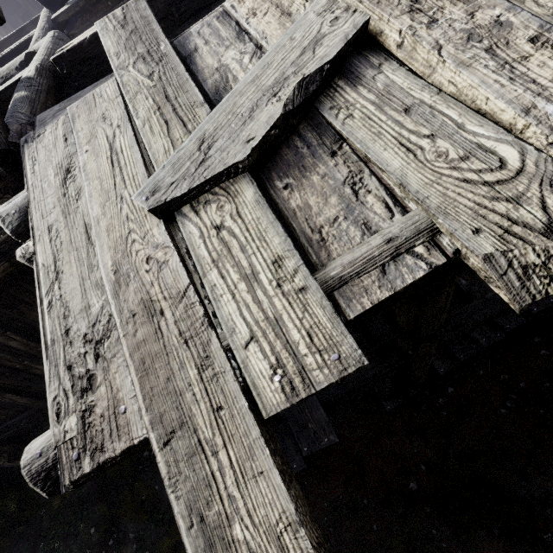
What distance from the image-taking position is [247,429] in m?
1.12

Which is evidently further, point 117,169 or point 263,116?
point 117,169

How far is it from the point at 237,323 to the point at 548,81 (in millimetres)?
1672

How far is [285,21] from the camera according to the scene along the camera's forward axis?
190 cm

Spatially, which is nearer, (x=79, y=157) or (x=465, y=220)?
(x=465, y=220)

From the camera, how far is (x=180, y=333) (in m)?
1.33

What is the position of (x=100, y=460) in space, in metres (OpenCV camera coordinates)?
(-0.80, 0.84, 1.27)

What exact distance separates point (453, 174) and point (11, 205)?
2.98 metres

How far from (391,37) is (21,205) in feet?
9.14

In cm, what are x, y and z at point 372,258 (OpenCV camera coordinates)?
(42, -8, 120)

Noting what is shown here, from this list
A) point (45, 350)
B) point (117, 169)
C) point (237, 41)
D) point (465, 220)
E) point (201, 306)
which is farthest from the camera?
point (237, 41)

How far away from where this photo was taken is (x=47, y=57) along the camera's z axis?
13.3ft

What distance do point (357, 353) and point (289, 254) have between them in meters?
0.51

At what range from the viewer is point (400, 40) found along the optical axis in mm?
1452

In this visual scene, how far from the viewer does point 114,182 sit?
180 cm

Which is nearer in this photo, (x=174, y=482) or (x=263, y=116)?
(x=174, y=482)

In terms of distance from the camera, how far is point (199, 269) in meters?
1.41

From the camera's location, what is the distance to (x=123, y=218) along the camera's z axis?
168cm

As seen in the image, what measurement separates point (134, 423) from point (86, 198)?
4.82ft

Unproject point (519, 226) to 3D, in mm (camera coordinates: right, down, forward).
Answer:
(892, -182, 1014)

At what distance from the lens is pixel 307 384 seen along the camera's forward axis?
1.11m

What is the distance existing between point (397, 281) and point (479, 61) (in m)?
1.08

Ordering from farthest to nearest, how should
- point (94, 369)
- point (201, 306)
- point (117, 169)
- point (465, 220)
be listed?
point (117, 169) > point (94, 369) > point (201, 306) > point (465, 220)
